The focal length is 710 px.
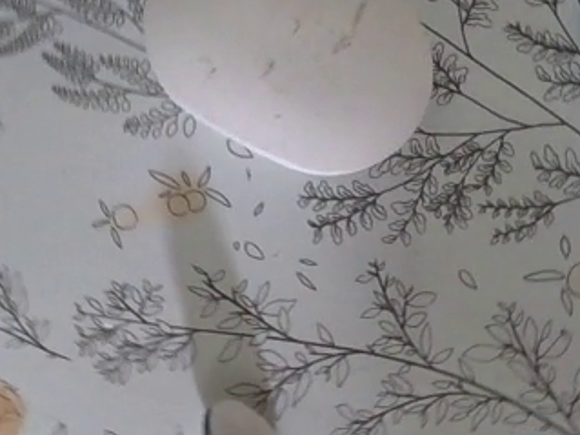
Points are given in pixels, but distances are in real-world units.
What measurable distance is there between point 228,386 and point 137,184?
52 millimetres

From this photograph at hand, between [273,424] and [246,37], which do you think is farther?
[273,424]

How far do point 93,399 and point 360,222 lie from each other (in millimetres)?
75

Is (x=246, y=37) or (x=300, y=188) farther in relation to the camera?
(x=300, y=188)

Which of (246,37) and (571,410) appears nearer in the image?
(246,37)

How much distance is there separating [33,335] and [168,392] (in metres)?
0.034

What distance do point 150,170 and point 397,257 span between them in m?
0.061

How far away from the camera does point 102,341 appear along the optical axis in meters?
0.164

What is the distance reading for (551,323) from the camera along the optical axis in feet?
0.561

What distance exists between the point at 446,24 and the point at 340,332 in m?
0.075

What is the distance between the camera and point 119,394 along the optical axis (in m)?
0.165

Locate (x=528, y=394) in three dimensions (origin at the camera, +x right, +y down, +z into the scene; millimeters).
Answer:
(56, 42, 172)

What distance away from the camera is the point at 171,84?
0.451 ft

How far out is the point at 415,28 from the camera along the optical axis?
0.140 metres

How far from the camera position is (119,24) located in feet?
0.522

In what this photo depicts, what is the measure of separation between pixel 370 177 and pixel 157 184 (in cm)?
4.9

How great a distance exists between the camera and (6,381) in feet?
0.536

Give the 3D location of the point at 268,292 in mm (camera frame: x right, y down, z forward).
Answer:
(-5, 17, 166)

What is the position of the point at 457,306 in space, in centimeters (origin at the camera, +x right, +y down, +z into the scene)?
(3.9, 2.1, 16.9)

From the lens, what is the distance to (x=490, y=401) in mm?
171

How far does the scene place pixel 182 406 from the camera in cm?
16.6
